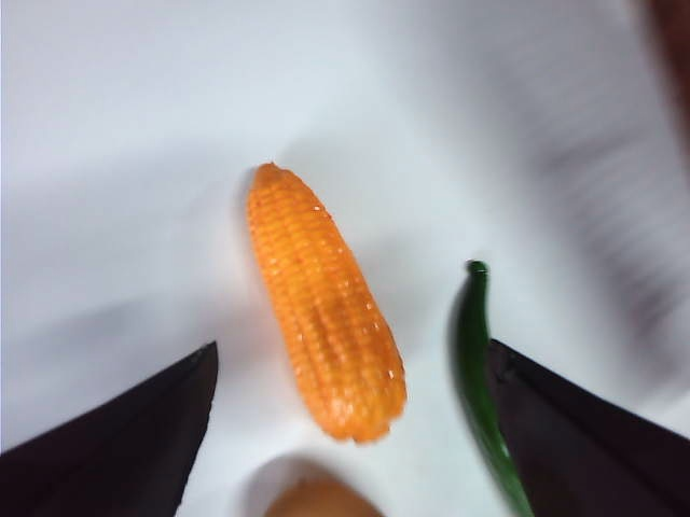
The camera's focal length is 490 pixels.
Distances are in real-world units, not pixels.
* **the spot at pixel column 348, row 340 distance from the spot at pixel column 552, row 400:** 11.1 centimetres.
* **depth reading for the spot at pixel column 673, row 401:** 31.1 centimetres.
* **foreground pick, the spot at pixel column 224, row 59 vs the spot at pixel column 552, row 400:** The spot at pixel column 552, row 400.
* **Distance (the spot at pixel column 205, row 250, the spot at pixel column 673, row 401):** 30.1 centimetres.
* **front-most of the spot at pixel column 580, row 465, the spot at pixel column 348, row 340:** The spot at pixel column 580, row 465.
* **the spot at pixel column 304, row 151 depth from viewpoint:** 28.9 centimetres.
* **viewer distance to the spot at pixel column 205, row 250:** 25.9 centimetres.
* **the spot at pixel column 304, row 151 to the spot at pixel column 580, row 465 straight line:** 23.5 centimetres.
